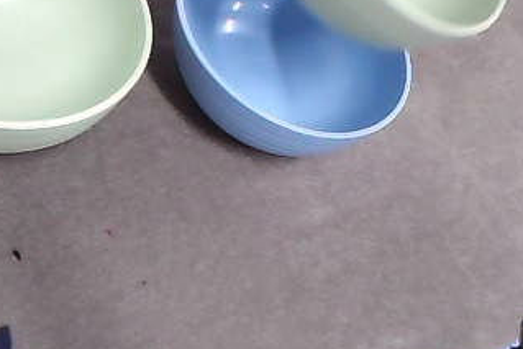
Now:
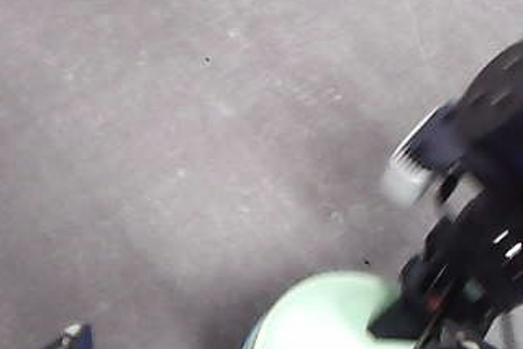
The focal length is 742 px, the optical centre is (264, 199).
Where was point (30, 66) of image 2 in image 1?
out of view
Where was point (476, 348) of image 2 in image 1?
on the gripper
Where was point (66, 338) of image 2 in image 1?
on the gripper
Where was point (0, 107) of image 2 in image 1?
out of view
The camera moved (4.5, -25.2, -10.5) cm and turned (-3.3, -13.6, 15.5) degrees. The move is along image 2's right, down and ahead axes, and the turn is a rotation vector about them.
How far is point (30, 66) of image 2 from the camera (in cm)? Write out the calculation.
In image 1: out of view, so can't triangulate
Estimated depth: about 66.5 cm
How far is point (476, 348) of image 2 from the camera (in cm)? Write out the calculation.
In image 1: it moves with the camera, so can't triangulate
Estimated depth: about 11.5 cm
